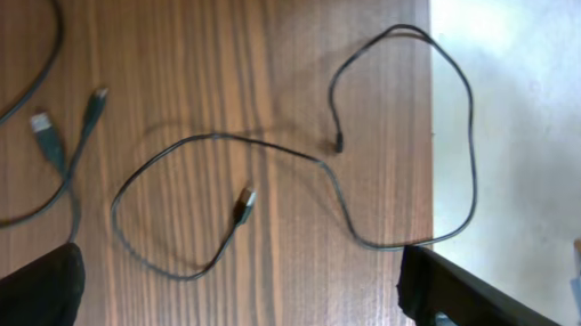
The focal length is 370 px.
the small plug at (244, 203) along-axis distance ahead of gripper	19cm
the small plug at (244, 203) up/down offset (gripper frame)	12cm down
